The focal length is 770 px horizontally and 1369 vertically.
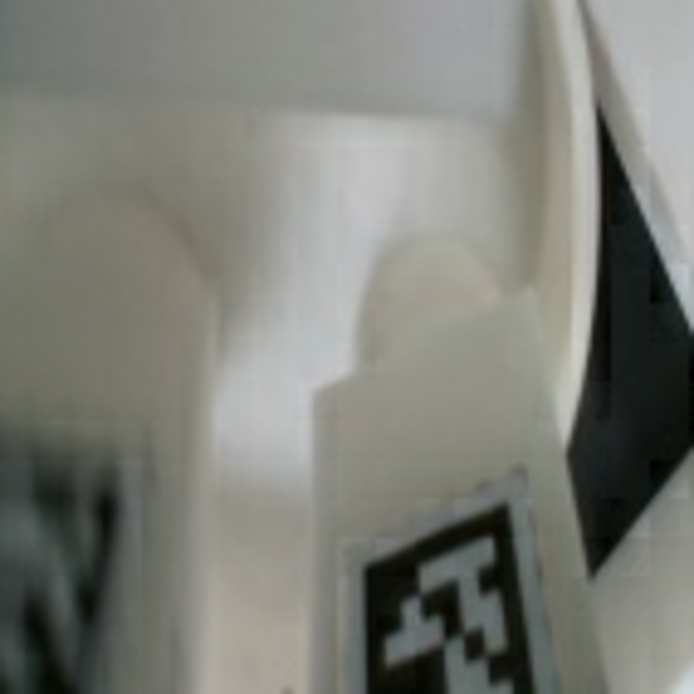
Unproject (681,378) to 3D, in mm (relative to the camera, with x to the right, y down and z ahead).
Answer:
(73, 4, 163)

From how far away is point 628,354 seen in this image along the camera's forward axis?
6.36 inches

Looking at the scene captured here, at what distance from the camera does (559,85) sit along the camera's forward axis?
0.405 feet

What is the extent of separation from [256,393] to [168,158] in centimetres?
3.0

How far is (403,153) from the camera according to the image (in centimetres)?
14.1

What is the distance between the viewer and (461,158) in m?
0.141

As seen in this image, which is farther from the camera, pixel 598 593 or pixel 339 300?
pixel 598 593

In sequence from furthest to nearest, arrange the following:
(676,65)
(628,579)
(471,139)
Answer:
(628,579)
(471,139)
(676,65)

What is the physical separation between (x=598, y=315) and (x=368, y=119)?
5.7cm

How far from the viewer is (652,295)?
6.26 inches

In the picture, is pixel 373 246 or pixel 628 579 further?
pixel 628 579

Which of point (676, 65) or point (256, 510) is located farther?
point (256, 510)

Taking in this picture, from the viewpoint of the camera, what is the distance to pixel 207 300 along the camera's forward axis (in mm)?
145

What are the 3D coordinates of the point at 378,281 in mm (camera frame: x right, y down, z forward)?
(6, -7, 146)

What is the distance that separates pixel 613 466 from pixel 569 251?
48mm

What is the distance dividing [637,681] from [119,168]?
113 mm

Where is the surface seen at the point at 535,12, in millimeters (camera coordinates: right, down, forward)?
(30, -30, 123)

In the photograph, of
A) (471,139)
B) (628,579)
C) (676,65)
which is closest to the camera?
(676,65)

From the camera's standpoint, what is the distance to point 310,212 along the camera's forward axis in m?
0.143

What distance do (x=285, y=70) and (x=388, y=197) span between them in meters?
0.023

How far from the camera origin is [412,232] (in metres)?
0.144

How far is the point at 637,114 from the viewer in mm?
118

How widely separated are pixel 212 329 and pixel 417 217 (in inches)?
1.56
